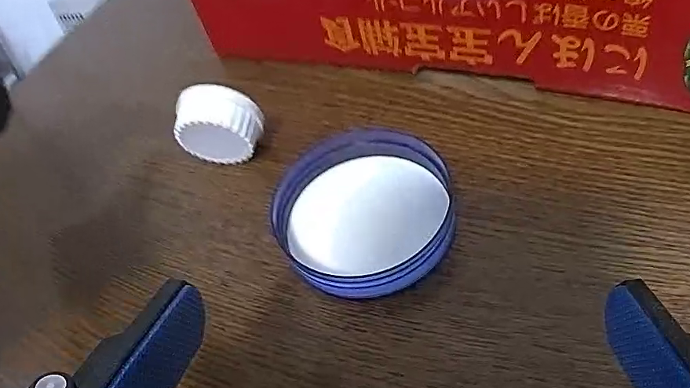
<question>Roughly how far is the red cardboard box at <571, 24> from the white ribbed cap at <218, 127> in the actual scene? Use millimetres. Roughly is fine.</question>
<answer>151</answer>
<question>Is the blue-rimmed lid more than 160 mm wide, edge to edge? Reply YES or NO.</question>
<answer>NO</answer>
